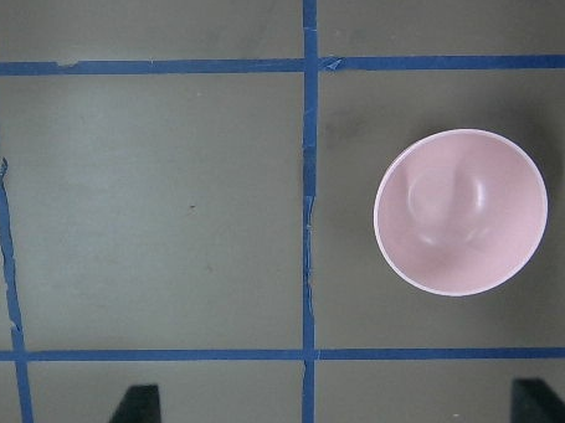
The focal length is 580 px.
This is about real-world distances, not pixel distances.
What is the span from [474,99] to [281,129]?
0.148 m

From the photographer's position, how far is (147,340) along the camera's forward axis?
19.17 inches

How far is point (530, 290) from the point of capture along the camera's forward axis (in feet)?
1.543

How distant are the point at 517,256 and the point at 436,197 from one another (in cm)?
7.3

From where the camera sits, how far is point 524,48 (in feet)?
1.377

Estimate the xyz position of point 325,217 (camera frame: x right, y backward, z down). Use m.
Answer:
(0.034, -0.457, 0.005)

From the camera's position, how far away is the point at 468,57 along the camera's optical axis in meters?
0.422

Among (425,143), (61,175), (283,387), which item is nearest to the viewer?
(425,143)

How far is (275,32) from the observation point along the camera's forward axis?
1.377ft

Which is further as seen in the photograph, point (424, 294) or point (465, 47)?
point (424, 294)

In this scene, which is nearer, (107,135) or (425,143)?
(425,143)

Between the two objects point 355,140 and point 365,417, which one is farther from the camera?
point 365,417

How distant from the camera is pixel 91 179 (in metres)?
0.452

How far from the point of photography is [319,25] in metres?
0.418

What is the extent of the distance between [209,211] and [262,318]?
0.328 ft

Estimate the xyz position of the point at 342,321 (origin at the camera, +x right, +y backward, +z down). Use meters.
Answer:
(0.049, -0.480, 0.091)

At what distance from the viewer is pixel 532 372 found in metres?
0.489

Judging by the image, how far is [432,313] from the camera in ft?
1.564

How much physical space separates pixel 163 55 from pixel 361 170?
17.4cm

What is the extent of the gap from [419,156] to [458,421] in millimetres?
236

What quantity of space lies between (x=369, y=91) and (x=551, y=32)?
13.9cm

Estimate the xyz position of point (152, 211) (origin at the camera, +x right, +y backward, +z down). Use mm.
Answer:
(-103, -458, 0)

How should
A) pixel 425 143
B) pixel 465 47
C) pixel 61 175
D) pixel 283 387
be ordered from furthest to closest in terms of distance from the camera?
pixel 283 387, pixel 61 175, pixel 465 47, pixel 425 143
